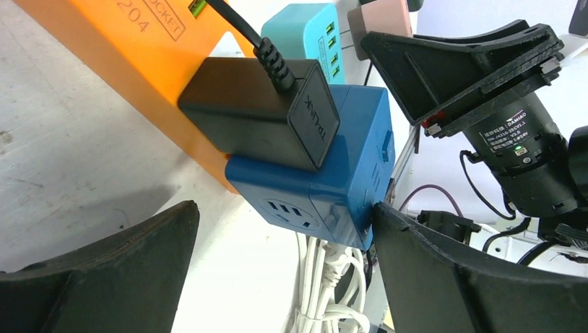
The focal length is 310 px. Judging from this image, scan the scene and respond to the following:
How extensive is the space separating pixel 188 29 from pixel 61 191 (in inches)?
3.00

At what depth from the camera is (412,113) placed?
0.248 m

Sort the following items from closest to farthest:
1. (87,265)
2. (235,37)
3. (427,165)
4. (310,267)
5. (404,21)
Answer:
1. (87,265)
2. (235,37)
3. (404,21)
4. (310,267)
5. (427,165)

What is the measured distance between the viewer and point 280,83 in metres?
0.094

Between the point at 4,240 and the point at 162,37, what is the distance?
3.39 inches

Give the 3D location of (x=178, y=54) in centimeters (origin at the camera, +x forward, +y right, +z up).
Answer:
(11.1, -4.1, 4.0)

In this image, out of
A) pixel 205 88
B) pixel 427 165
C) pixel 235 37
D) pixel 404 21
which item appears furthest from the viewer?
pixel 427 165

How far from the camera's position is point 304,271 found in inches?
12.10

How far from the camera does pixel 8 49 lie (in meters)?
0.095

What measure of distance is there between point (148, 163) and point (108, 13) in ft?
0.235

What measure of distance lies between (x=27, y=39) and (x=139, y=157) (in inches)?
2.24

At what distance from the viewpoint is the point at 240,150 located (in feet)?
0.415

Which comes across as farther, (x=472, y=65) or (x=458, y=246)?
(x=472, y=65)

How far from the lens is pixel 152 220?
0.371 feet

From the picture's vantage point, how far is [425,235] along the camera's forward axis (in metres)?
0.099

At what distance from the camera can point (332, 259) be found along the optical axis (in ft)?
0.990

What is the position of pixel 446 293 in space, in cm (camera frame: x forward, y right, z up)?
(7.5, 3.7, -3.1)

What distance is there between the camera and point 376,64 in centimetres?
24.9

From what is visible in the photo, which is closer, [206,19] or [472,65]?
[206,19]

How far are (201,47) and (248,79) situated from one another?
0.028 m

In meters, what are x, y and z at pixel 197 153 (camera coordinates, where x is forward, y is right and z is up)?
(0.154, -0.047, 0.006)

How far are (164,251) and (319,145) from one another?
0.067m

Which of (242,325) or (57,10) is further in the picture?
(242,325)
